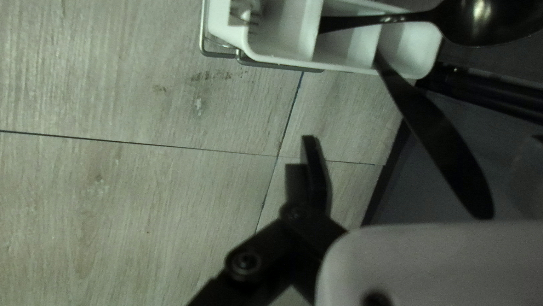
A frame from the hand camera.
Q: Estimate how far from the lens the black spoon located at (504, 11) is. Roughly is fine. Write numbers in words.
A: One hundred eighty-eight millimetres.
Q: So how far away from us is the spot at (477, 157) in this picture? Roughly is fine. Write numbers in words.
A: Four hundred twenty millimetres.
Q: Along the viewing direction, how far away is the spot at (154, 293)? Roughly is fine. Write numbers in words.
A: Three hundred fifty-nine millimetres.
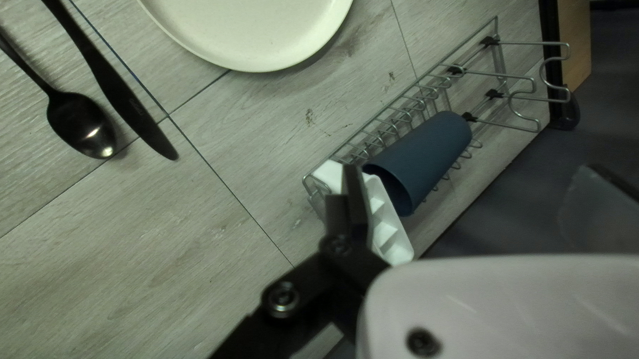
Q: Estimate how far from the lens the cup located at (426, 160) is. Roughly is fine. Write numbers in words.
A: Four hundred fifty-five millimetres.
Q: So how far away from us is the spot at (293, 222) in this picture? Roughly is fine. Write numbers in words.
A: Four hundred eighty-six millimetres.
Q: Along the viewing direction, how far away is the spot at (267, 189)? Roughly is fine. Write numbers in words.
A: Four hundred forty-eight millimetres.
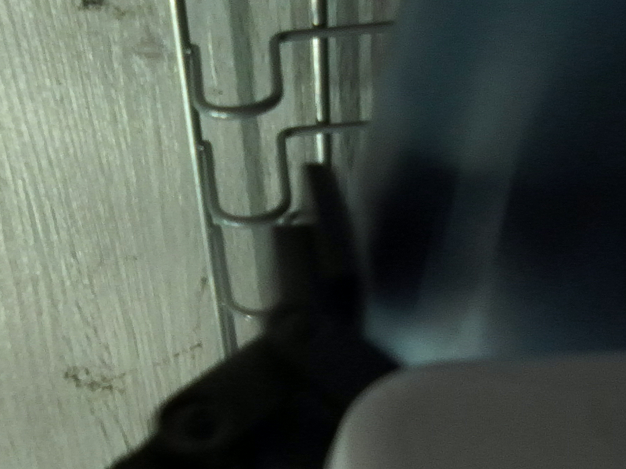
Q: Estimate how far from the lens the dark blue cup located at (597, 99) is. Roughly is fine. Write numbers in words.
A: One hundred twenty-two millimetres.
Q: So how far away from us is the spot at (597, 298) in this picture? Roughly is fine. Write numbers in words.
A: One hundred thirty-three millimetres.
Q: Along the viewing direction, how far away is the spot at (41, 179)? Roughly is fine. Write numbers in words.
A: Two hundred six millimetres.
